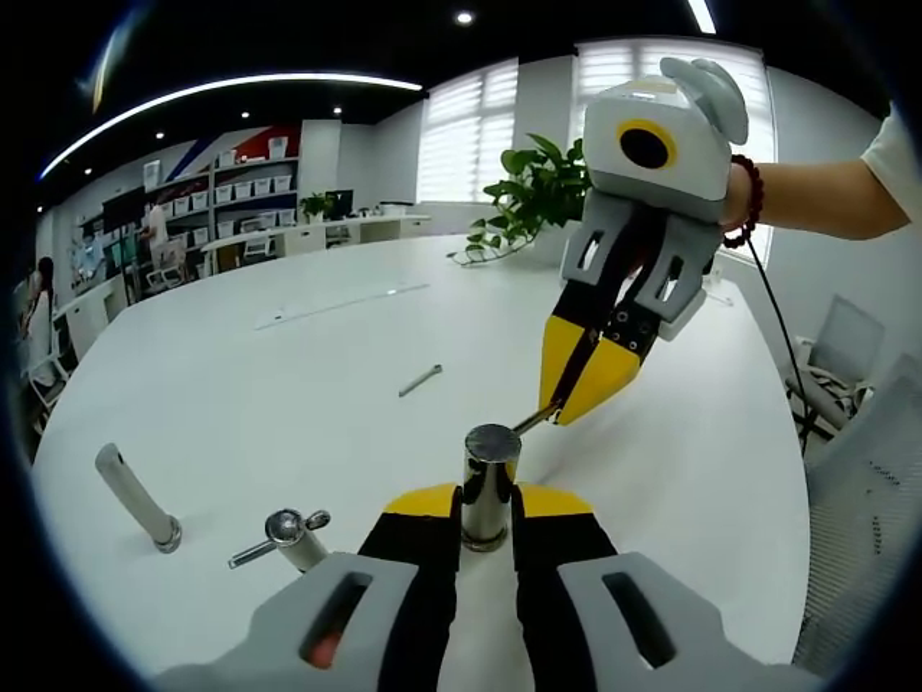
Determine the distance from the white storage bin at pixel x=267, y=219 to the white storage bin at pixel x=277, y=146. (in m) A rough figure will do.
1.26 meters
